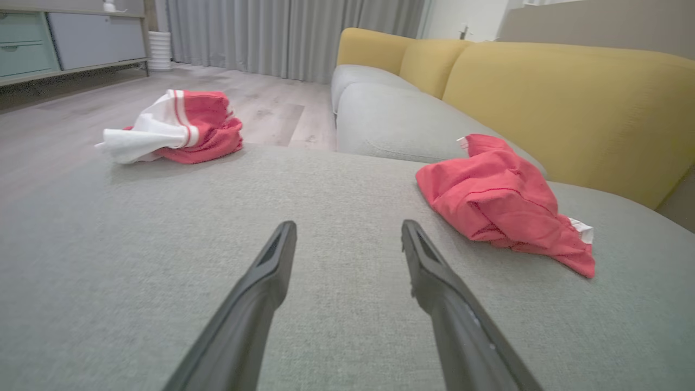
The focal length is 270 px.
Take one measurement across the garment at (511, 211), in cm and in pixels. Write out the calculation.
Real size ≈ 19.0 cm
Endpoints: (449, 159), (591, 277)
Apparent size = √((591 - 449)² + (277 - 159)²) = 185 px
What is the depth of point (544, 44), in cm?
93.2
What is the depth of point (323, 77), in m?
3.468
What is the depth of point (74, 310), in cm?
17.1
